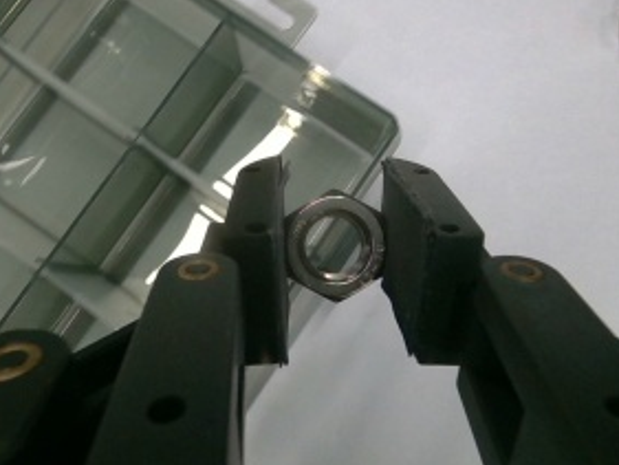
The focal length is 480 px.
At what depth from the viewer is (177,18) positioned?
19.3 centimetres

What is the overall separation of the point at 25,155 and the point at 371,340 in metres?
0.15

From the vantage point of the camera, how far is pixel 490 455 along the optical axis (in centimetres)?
7.4

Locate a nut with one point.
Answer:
(335, 245)

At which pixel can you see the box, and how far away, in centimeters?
[62,166], 18.4 centimeters

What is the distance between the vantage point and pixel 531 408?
0.198 feet

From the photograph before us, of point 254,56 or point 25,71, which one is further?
point 25,71

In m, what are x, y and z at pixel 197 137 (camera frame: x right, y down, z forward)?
(-0.043, -0.037, 0.185)

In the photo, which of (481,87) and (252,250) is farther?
(481,87)

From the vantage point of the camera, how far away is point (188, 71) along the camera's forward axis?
0.487 ft

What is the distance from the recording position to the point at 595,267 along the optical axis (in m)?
0.18

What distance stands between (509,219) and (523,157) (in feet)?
0.08

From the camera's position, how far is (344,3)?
0.639 feet

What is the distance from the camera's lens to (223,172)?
0.18 metres

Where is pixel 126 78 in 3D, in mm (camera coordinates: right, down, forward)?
(-72, -61, 190)

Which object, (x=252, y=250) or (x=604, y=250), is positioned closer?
(x=252, y=250)

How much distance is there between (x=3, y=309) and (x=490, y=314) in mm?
176

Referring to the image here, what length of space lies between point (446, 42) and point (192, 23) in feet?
0.33

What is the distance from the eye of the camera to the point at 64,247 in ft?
0.47
